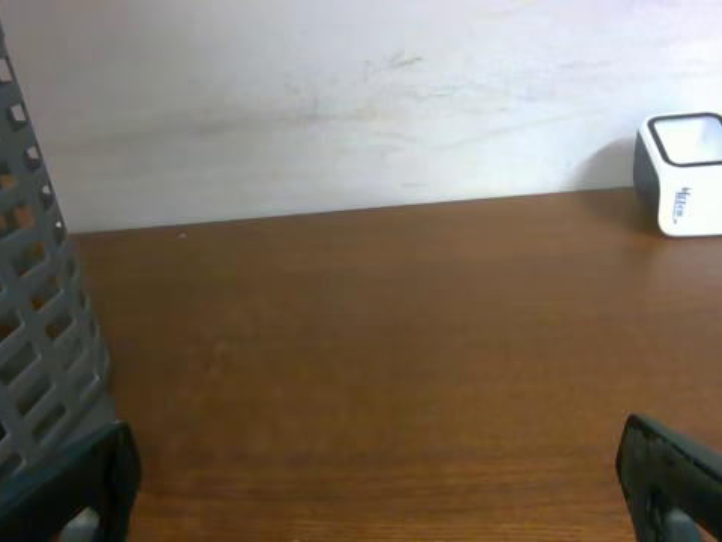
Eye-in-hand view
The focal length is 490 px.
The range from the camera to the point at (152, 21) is 56.9cm.
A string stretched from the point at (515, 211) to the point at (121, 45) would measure 50.6cm.
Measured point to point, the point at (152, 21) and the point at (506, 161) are 44.5cm apart.
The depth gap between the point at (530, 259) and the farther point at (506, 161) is 12.0cm.
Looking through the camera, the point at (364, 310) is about 43.8cm away.
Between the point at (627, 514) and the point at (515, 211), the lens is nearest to the point at (627, 514).
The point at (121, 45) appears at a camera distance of 58.8cm.
